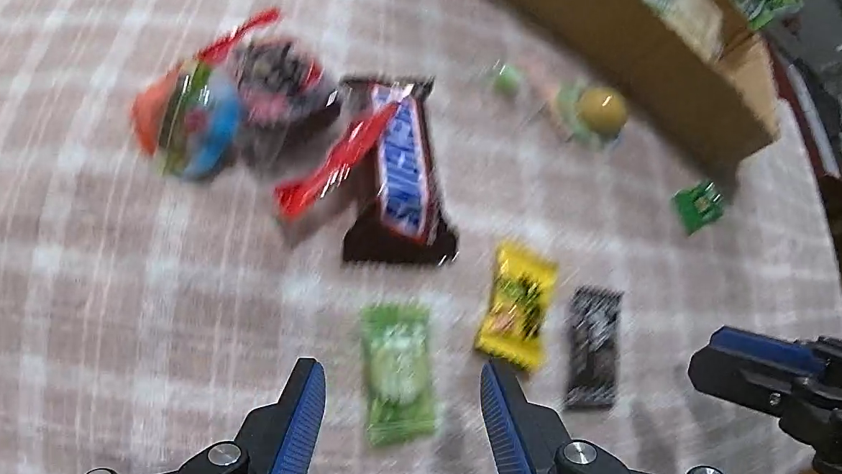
The camera's distance to the crinkly light-green candy wrapper comes out to 14.7 centimeters.
The span of the crinkly light-green candy wrapper along its longest direction is 5.0 centimeters.
From the image, the width of the crinkly light-green candy wrapper is estimated at 2.4 centimeters.
